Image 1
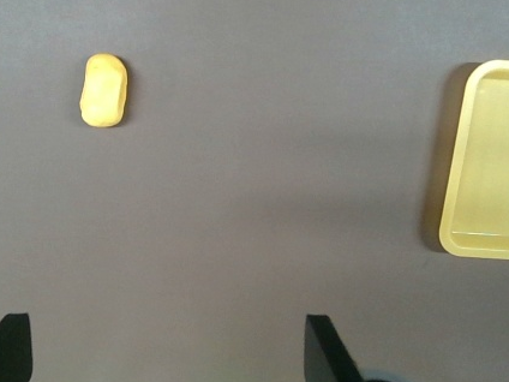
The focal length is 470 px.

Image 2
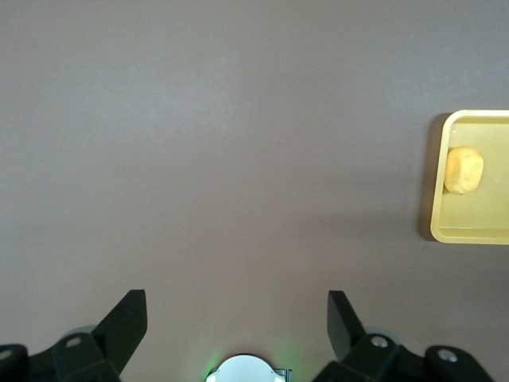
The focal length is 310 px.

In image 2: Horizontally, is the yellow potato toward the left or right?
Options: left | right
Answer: right
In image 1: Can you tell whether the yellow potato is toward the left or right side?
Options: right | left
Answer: left
